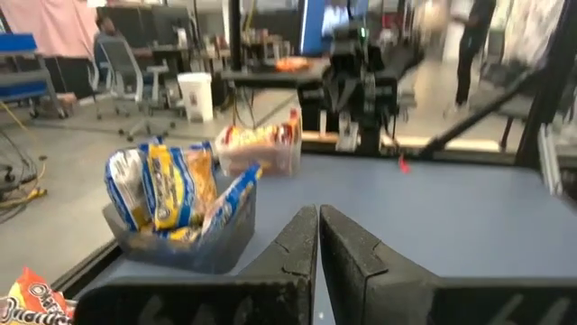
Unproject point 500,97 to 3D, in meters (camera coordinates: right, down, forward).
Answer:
(0.461, -0.150, 0.636)

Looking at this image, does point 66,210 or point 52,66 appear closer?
point 66,210

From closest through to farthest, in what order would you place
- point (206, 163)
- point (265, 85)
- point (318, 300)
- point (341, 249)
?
point (341, 249) → point (318, 300) → point (206, 163) → point (265, 85)

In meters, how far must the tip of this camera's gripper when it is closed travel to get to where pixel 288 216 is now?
0.423

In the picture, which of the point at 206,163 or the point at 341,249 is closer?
the point at 341,249

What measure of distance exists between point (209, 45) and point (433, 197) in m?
4.908

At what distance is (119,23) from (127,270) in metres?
4.719

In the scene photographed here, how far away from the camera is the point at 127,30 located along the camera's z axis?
13.380ft

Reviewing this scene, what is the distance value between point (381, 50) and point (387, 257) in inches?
24.73

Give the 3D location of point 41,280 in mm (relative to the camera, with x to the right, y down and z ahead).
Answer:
(-233, 107, 269)

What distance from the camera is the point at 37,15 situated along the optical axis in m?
4.234

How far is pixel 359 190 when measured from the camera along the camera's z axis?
603 millimetres

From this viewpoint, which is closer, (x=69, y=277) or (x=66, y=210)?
(x=69, y=277)

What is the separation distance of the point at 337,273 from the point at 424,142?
81.9 centimetres

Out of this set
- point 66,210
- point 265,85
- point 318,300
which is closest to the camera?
point 318,300

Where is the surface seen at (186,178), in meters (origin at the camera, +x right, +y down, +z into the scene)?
(-0.161, 0.020, 0.448)

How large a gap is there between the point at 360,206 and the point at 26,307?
46.7cm

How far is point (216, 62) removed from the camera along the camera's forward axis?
4.833m

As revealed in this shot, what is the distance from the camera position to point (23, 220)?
2090 mm

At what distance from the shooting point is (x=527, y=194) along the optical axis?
569mm

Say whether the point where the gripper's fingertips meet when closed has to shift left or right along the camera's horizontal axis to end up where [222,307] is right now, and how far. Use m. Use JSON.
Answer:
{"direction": "left", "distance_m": 0.019}

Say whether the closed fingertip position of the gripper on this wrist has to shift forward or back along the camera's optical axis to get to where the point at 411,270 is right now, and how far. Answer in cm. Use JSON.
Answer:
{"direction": "back", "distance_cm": 5.0}

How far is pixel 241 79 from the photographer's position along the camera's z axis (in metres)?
1.271

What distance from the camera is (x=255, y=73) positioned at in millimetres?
1259

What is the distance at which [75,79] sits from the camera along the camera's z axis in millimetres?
4784

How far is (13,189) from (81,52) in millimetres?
3098

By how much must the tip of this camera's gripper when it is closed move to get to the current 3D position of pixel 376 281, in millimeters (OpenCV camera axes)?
(6, 3, -53)
